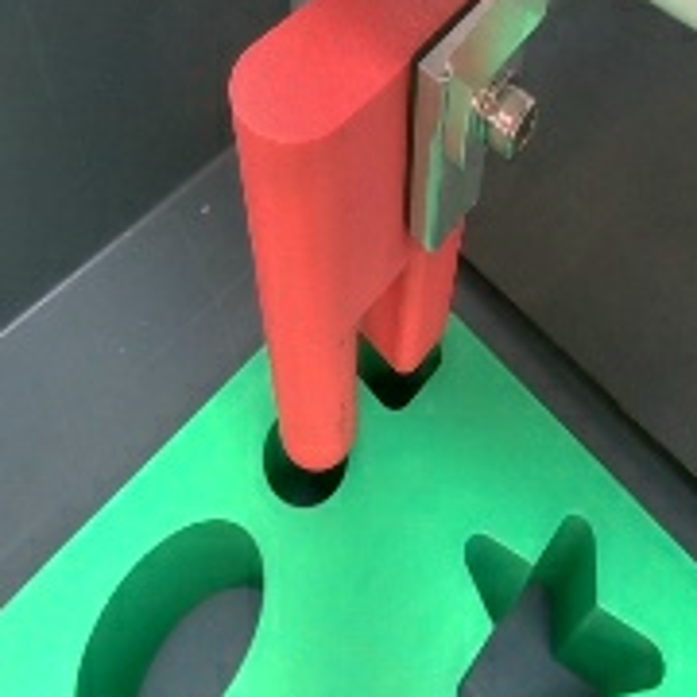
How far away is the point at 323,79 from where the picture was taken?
0.106 m

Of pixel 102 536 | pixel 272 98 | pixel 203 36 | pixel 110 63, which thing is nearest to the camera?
pixel 272 98

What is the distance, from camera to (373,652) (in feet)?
0.549

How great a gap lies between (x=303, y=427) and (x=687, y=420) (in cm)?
15.7

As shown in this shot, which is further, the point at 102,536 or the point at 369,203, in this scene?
the point at 102,536

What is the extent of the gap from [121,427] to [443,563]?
0.468ft

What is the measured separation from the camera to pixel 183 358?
0.264m

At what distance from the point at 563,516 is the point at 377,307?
0.074m

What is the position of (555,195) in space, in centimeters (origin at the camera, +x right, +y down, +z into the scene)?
(8.7, -4.8, 25.0)

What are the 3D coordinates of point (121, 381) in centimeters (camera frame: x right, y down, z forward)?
(-9.6, 1.0, 26.0)

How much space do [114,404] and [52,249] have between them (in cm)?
6.5

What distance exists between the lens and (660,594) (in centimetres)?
17.2

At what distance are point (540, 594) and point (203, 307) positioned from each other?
0.166m

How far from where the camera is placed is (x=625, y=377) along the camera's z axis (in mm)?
240

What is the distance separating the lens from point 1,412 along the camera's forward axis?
0.836ft

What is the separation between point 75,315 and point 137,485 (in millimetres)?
113

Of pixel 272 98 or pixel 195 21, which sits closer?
pixel 272 98

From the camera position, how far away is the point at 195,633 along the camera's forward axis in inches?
8.50

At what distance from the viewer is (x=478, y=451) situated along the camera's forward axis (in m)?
0.191

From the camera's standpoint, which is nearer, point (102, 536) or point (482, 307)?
point (102, 536)

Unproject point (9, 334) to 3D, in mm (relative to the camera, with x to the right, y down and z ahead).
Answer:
(-151, -5, 270)

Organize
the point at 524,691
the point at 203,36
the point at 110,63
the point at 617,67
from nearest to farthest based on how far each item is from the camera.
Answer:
the point at 524,691 < the point at 617,67 < the point at 110,63 < the point at 203,36

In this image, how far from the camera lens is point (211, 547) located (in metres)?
0.196
